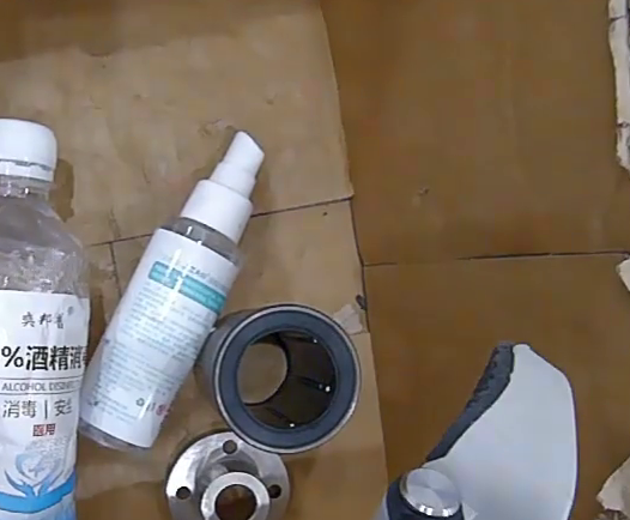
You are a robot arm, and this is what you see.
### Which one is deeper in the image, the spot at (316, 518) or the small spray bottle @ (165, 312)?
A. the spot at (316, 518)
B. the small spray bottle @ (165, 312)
A

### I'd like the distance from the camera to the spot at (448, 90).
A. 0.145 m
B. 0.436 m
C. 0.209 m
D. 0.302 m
C

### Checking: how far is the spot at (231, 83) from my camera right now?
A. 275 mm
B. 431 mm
A

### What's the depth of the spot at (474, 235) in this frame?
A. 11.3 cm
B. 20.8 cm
B

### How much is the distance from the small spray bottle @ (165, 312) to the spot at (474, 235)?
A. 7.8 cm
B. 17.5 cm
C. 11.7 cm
C

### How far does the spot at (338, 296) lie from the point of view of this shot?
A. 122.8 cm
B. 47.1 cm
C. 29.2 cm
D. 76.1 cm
C

